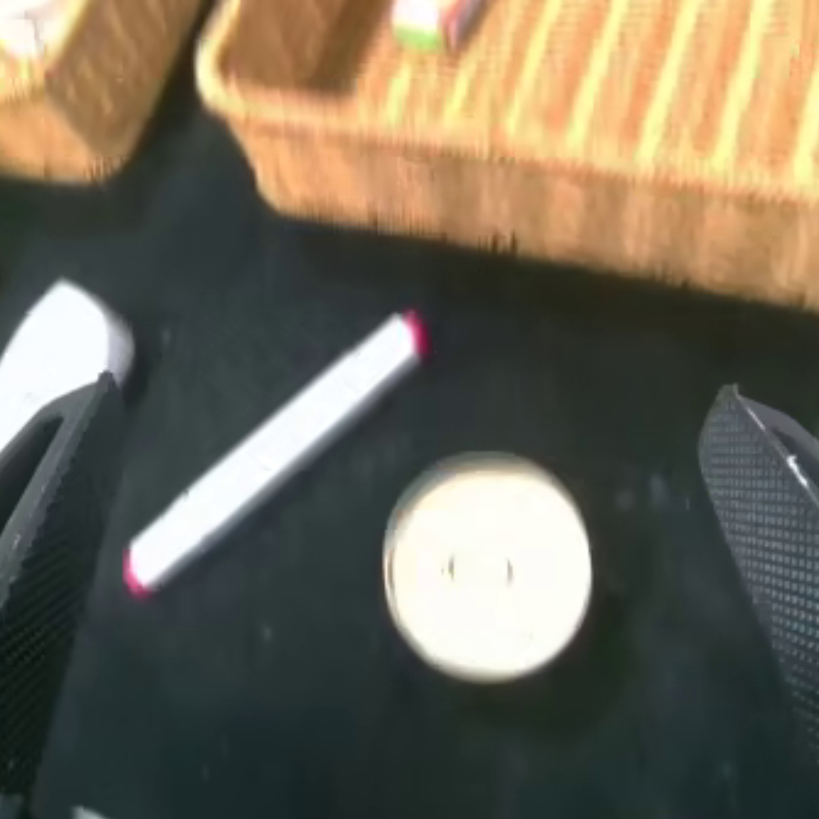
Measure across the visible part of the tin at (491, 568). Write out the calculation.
Actual size ~ 6.7 cm
Edges: (383, 568), (592, 568)
Size in pixels = 592 - 383 = 209 px
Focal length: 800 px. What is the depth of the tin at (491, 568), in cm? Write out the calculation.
Depth = focal length * actual size / size in pixels = 800 * 6.7 / 209 = 25.6 cm
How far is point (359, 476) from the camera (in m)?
0.32
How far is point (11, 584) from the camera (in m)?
0.09
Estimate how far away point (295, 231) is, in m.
0.36
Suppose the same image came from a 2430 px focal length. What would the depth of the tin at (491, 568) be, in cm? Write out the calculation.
Depth = focal length * actual size / size in pixels = 2430 * 6.7 / 209 = 77.9 cm
